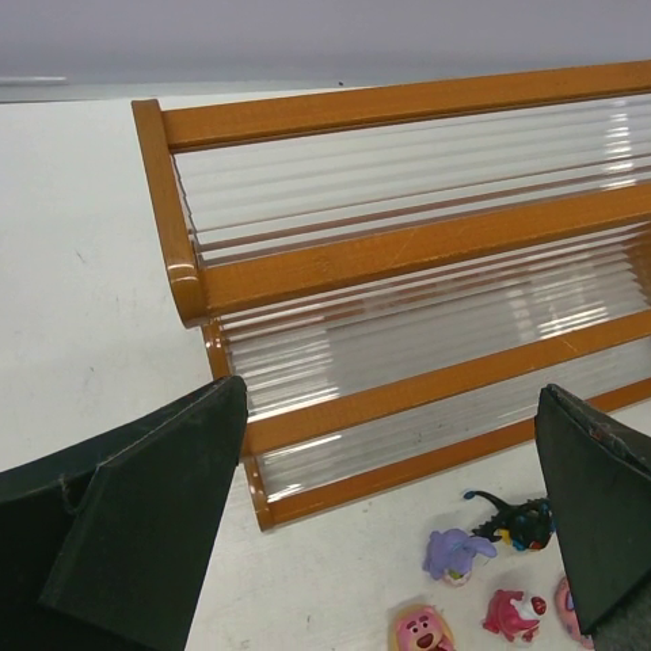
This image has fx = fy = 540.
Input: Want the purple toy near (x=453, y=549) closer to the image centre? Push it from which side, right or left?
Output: right
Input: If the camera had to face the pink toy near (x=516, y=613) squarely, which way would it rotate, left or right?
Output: right
